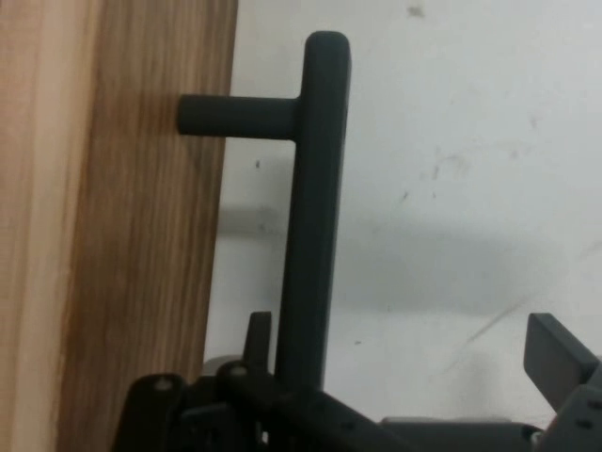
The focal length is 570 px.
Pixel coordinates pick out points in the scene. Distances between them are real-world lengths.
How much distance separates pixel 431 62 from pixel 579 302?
0.118 m

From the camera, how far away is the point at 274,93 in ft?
0.860

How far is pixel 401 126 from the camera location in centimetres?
25.1

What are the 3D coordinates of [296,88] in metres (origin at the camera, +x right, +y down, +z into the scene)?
(-0.002, -0.063, 0.260)

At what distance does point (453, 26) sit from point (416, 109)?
0.130 feet

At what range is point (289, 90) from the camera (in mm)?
261

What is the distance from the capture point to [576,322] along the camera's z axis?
0.231m

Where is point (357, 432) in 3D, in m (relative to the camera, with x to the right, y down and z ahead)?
(0.010, 0.036, 0.098)

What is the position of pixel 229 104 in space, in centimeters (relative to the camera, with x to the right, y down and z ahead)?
(-2.1, -3.6, 17.0)

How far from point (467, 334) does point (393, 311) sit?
0.103 ft

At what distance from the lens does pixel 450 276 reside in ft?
0.791

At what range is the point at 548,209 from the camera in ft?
0.777

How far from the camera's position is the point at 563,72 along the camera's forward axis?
0.792 feet

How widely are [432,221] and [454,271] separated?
0.023 m

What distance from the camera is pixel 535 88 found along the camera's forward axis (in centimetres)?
24.3

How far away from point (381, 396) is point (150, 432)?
0.156 meters

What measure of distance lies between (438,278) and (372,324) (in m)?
0.034

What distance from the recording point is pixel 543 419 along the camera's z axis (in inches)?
9.04
